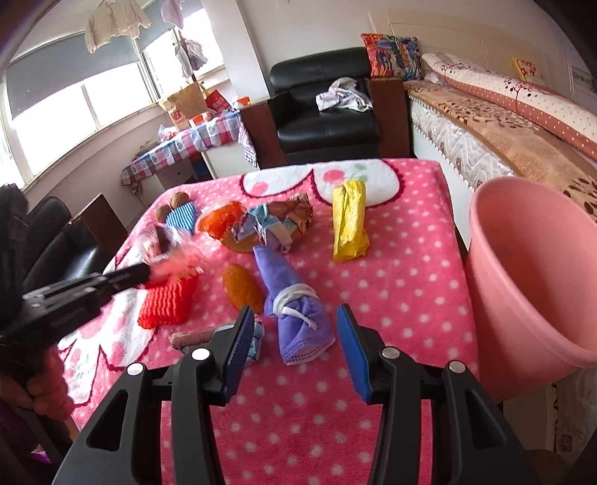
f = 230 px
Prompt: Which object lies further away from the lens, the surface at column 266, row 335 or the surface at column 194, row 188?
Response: the surface at column 194, row 188

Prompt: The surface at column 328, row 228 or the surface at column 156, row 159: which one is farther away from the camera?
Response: the surface at column 156, row 159

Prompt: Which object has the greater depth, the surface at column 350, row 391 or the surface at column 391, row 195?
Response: the surface at column 391, row 195

